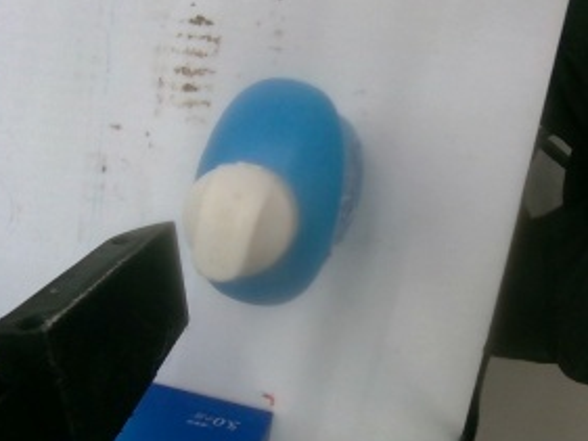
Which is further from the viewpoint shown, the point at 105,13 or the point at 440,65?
the point at 105,13

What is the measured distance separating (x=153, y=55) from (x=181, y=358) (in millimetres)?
220

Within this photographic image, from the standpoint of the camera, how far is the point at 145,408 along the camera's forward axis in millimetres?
324

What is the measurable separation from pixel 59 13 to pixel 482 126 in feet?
0.99

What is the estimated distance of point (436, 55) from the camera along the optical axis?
295mm

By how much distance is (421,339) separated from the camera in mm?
317

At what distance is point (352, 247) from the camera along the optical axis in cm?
31.9

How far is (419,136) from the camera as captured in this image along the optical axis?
0.994 ft

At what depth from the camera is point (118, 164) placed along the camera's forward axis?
0.34 metres

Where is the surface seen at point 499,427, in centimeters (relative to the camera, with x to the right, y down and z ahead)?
(45.6, 46.2, 95.4)

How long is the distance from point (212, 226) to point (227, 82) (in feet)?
0.72

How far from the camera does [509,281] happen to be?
0.42m

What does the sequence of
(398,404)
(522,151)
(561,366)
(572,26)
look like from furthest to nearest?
(561,366) > (572,26) > (398,404) > (522,151)

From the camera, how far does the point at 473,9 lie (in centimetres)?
28.8

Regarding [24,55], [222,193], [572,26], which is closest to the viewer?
[222,193]

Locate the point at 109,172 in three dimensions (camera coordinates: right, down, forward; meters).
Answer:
(-0.131, -0.035, 0.346)

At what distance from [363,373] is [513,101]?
0.716ft

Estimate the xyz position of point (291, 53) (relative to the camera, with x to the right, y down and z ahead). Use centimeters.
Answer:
(0.0, -11.4, 31.2)

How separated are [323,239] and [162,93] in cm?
22.2

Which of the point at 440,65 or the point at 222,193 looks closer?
the point at 222,193

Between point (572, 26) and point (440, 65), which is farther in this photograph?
point (572, 26)

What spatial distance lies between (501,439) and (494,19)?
3.199 feet

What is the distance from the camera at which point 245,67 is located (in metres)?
0.32
